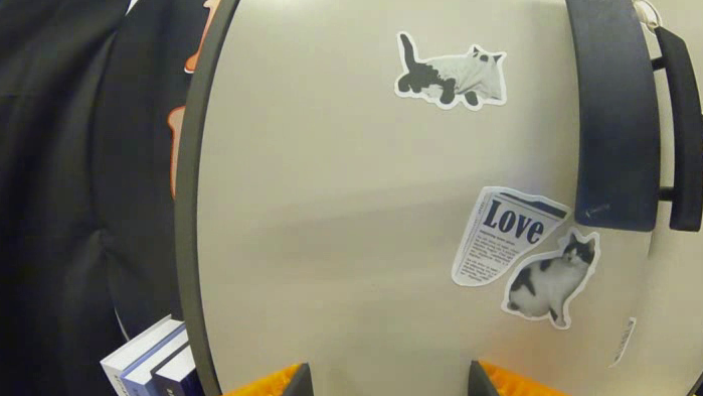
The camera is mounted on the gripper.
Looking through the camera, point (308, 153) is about 16.0 cm away.
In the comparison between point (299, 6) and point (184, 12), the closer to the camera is point (299, 6).
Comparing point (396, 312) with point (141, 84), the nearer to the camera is point (396, 312).
